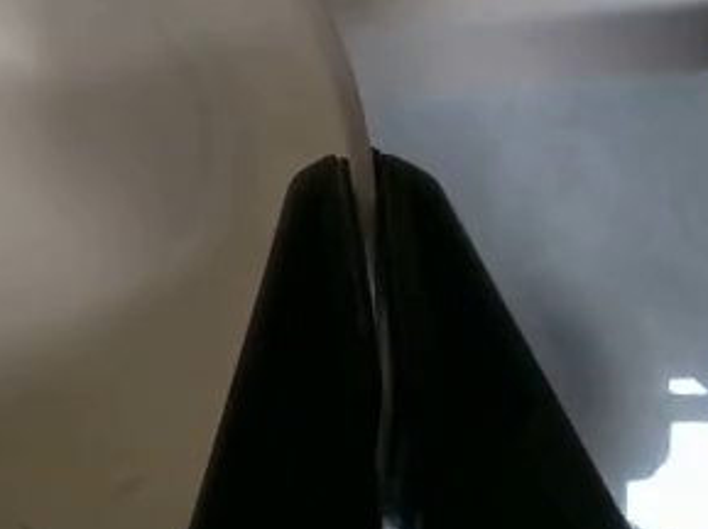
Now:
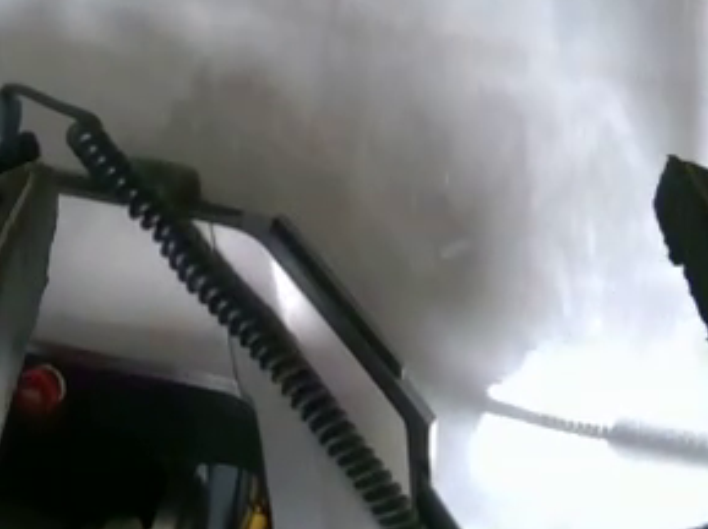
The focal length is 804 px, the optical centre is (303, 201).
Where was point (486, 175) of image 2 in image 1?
[596, 347]
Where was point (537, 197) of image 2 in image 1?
[655, 360]
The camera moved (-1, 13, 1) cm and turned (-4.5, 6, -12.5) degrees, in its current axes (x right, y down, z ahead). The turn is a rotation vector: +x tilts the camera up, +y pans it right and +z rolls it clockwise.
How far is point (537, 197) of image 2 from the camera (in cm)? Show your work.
In image 1: (655, 360)
Lens distortion: small
Corrected for the turn = (655, 360) rotated by (4.5, -6, 12.5) degrees = (522, 351)
Parallax in y = 351 − 197 = 154 px
Pixels from centre = 351 − 201 = 150 px
Depth = (focal length × move down − pixels from centre × move ahead) / parallax = (804 × 13 − 150 × 1) / 154 = (10452 − 150) / 154 = 10302 / 154 = 66.9 cm
